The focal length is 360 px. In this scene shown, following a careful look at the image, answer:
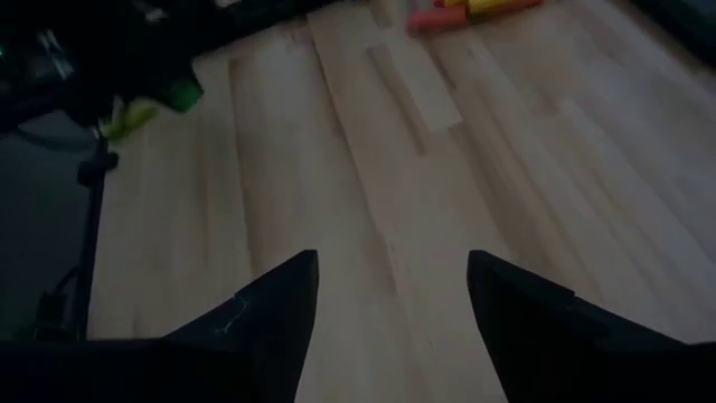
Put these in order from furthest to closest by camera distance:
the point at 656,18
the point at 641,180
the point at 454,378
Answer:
1. the point at 656,18
2. the point at 641,180
3. the point at 454,378

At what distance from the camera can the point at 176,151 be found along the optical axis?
1.619ft

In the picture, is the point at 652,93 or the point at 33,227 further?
the point at 33,227

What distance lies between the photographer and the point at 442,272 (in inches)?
13.42

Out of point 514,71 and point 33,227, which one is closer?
point 514,71

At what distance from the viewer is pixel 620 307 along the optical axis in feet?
0.975

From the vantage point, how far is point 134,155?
1.665 ft

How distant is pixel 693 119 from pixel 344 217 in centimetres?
36.4

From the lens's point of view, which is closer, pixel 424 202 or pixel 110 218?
pixel 424 202

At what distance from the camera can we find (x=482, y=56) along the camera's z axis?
0.458m

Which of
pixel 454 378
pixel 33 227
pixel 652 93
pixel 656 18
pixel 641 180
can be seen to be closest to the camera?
pixel 454 378

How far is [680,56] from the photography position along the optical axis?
1.302 ft

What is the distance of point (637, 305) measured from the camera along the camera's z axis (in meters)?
0.296

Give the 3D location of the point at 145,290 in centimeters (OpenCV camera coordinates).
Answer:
(-23.7, 9.6, 40.0)

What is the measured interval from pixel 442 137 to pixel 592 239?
0.589ft

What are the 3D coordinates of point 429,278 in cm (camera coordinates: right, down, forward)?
(6.4, 7.0, 34.1)

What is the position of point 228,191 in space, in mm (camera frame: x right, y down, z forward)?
(-159, -14, 440)

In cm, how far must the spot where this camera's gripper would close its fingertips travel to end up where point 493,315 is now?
3.1

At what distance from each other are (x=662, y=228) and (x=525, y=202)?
4.50 inches

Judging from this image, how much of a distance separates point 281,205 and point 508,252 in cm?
24.3

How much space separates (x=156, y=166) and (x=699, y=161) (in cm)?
61.1

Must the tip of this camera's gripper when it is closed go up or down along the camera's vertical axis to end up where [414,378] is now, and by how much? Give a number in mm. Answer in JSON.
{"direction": "down", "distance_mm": 128}

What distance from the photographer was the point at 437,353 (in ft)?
1.016

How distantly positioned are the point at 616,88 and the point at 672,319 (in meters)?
0.245

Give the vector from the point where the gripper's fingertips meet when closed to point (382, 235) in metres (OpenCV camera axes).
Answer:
(0.011, 0.014, 0.262)

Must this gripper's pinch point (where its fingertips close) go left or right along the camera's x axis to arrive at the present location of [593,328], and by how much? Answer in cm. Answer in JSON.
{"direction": "right", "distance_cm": 3.0}

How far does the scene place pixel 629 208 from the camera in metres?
0.332
